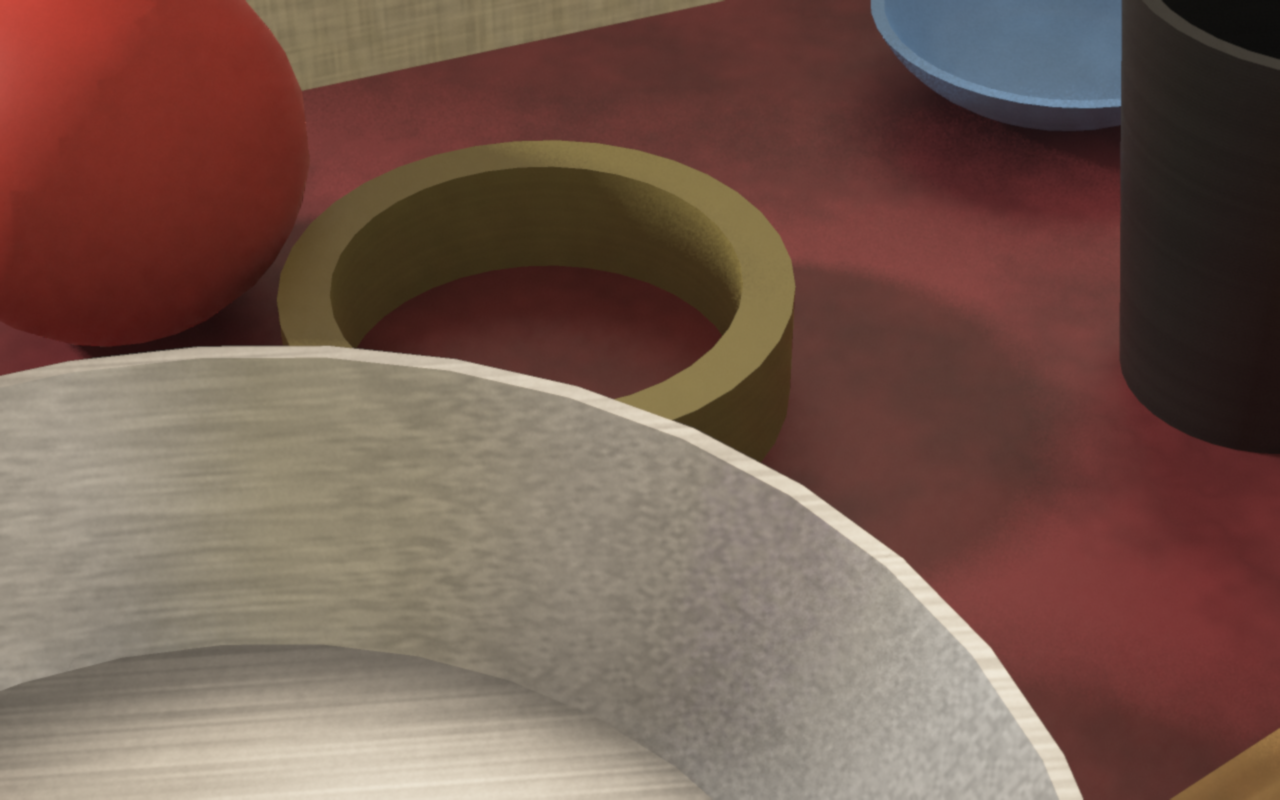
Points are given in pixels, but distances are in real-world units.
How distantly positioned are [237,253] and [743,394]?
0.098 metres

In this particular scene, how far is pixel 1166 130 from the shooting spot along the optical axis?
0.378 metres

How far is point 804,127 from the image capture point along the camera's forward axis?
499 mm

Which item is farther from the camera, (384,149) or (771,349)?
(384,149)

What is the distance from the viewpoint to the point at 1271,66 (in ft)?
1.160

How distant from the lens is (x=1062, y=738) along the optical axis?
14.09 inches

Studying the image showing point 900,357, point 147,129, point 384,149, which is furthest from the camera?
point 384,149

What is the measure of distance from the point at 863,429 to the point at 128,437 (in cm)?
13.6

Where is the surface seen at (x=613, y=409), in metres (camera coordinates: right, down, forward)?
(-0.004, 0.001, 0.350)

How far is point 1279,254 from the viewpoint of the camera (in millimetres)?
378

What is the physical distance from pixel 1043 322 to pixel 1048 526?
0.060 metres

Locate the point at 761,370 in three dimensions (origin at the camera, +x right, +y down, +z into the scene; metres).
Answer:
(0.021, -0.005, 0.395)

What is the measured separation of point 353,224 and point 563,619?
0.108m

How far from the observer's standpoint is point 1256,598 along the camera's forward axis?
382mm

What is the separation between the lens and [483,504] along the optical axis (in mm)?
359

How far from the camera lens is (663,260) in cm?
44.7

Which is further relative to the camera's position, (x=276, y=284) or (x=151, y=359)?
(x=276, y=284)
